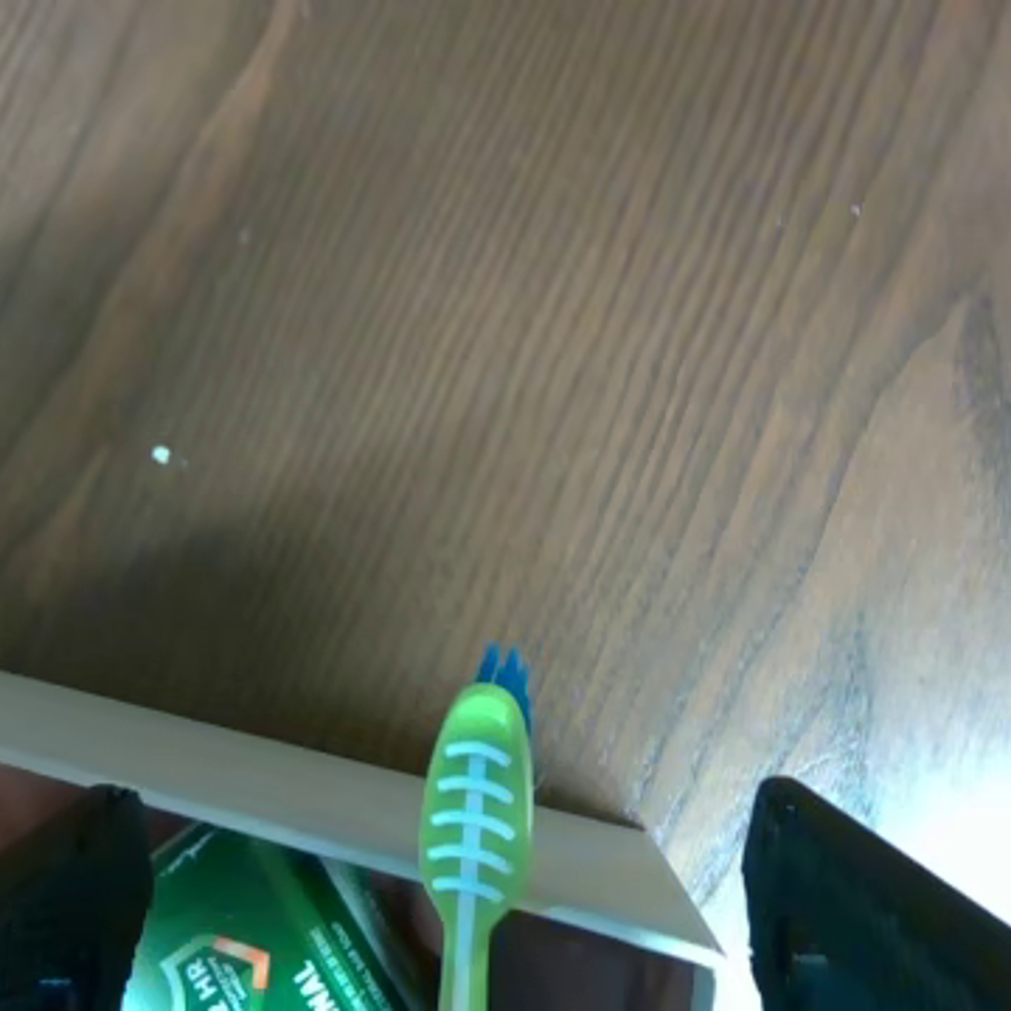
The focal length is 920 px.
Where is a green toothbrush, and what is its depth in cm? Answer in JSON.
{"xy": [481, 768], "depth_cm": 9.8}
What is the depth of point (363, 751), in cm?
21.0
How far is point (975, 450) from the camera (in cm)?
20.3
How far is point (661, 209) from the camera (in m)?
0.225
